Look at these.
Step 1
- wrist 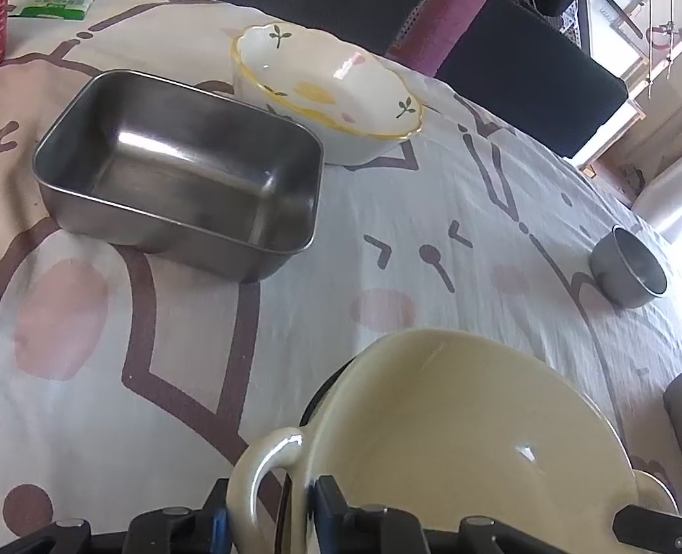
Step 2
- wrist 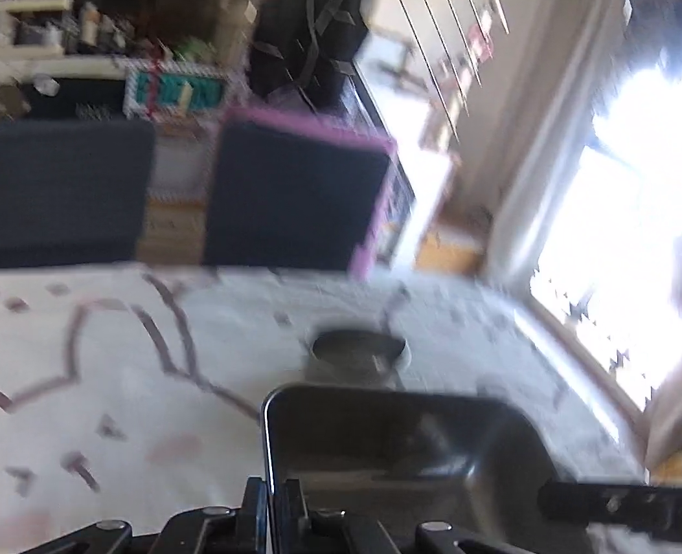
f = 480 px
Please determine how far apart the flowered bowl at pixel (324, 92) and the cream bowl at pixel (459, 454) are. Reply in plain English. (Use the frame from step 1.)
About 301 millimetres, straight-line.
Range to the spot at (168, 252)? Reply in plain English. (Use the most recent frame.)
2022 millimetres, roughly.
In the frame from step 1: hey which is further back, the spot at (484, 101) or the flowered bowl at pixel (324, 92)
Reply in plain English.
Probably the spot at (484, 101).
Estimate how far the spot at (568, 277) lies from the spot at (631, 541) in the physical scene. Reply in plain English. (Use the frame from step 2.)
2676 millimetres or so.
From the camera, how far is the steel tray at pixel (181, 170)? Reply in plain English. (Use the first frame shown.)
The steel tray at pixel (181, 170) sits about 274 millimetres away.
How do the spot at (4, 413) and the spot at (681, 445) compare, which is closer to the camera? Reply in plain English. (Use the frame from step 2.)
Going with the spot at (4, 413).
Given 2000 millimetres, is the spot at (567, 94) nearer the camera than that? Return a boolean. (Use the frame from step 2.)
false
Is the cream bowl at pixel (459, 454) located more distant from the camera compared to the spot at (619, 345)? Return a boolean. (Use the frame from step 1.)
false
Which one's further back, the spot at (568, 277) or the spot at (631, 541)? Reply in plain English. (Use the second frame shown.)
I think the spot at (568, 277).
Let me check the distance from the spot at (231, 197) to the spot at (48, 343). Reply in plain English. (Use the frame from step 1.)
About 137 millimetres apart.
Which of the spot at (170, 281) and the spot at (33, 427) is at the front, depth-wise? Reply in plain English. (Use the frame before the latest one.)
The spot at (33, 427) is closer.
